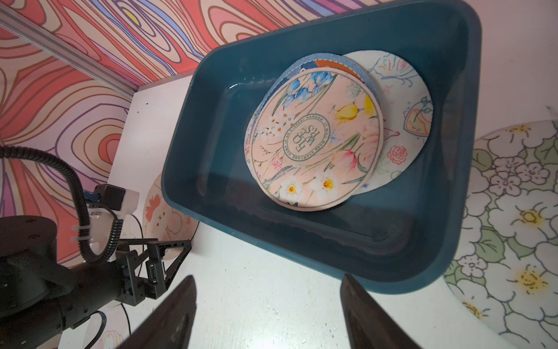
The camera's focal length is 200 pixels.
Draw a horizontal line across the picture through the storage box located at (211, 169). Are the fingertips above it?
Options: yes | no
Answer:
no
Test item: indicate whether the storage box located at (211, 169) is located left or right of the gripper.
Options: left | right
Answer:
left
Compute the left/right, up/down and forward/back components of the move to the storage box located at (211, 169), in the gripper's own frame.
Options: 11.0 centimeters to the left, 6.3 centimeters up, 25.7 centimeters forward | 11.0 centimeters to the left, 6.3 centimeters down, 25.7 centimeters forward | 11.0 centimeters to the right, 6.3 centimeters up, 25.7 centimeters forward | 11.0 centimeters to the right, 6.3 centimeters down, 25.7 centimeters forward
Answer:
11.0 centimeters to the left, 6.3 centimeters down, 25.7 centimeters forward
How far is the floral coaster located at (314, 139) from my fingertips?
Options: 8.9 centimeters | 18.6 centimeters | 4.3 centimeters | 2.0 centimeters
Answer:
18.6 centimeters
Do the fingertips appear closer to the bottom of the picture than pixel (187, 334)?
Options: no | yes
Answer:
no
